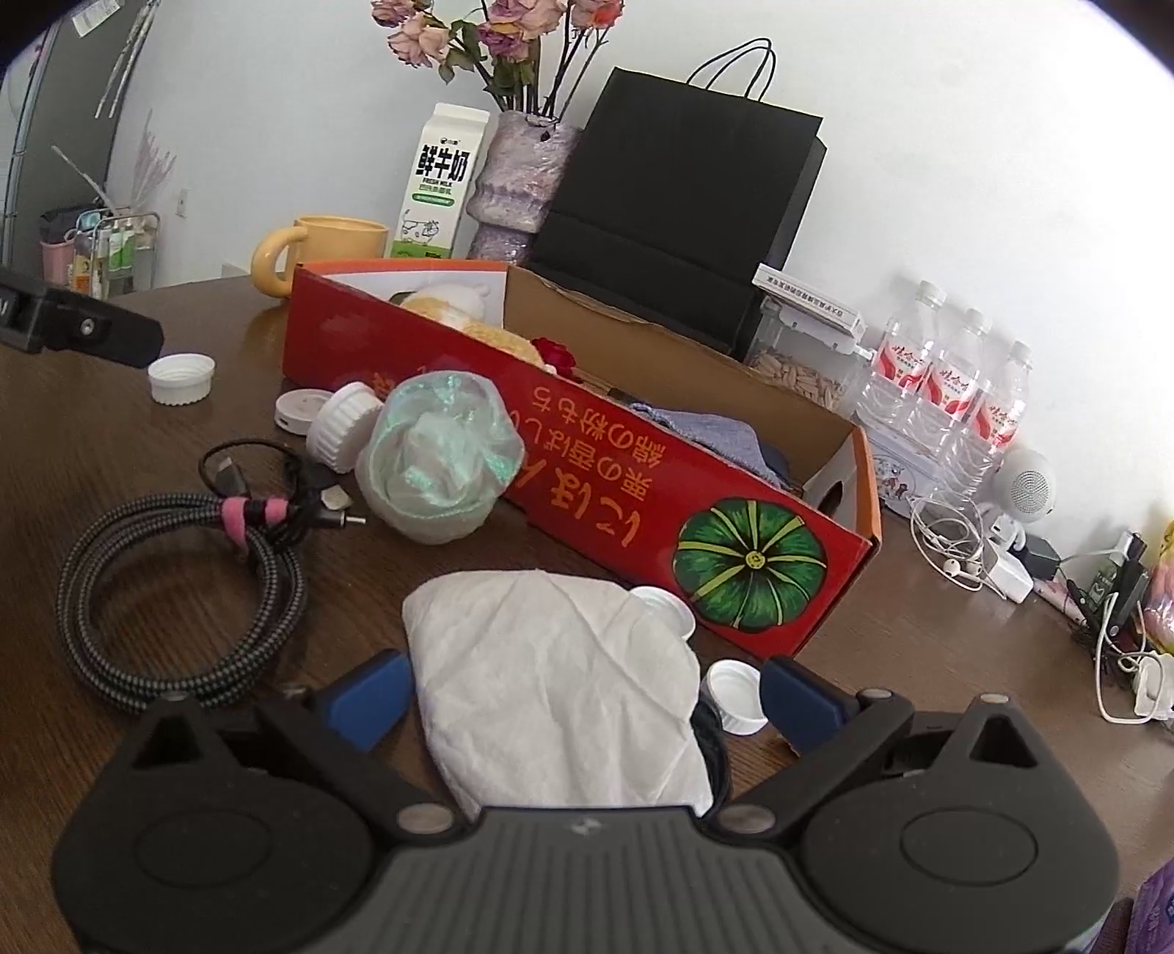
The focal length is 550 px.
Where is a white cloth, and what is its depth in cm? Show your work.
Location: (556, 693)
Edge pixels: (418, 695), (697, 692)
Size in the image = √((697 - 418)² + (695 - 692)²) = 279 px
Real size ≈ 7.1 cm
Depth = focal length · real size / size in the image = 550 · 7.1 / 279 = 14.0 cm
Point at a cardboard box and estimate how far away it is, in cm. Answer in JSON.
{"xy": [642, 501], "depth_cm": 21.7}
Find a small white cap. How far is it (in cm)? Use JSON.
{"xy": [340, 432], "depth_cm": 21.0}
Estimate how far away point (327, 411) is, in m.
0.207
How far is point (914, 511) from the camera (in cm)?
46.0
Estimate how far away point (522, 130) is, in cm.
50.2
